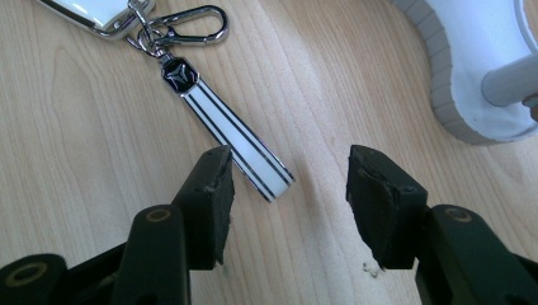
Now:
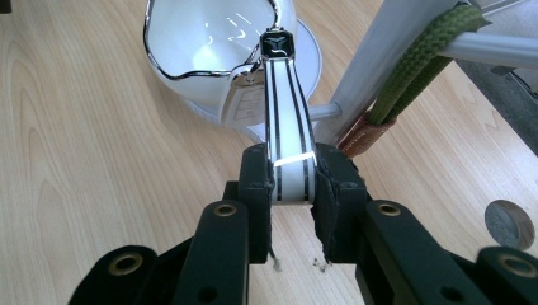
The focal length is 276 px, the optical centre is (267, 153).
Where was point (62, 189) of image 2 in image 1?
[89, 65]
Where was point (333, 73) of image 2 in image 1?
out of view
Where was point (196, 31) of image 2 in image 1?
out of view
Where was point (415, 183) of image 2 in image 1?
out of view
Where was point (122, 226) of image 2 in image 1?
[187, 140]
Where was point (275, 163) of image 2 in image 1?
moved
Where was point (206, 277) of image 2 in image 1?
on the gripper
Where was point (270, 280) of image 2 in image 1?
hidden
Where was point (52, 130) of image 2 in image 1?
out of view
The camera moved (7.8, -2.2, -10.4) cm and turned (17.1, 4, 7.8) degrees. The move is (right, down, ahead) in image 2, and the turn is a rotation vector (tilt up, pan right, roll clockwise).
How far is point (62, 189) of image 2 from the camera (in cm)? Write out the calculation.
Same point in image 1: (89, 65)
Lens distortion: small
With the camera's turn undone = (89, 65) rotated by (-17.1, -4, -7.8) degrees = (63, 174)
Shift in y = 174 - 189 = -15 px
Pixels from centre = 174 - 153 = 21 px
Depth = (focal length * move down - pixels from centre * move ahead) / shift = (276 * (-2.2) - 21 * (-10.4)) / (-15) = (-607.2 - (-218.4)) / (-15) = -388.8 / (-15) = 25.9 cm
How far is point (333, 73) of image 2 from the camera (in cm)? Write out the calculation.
Same point in image 1: out of view, so can't triangulate
Estimated depth ~ 32.1 cm
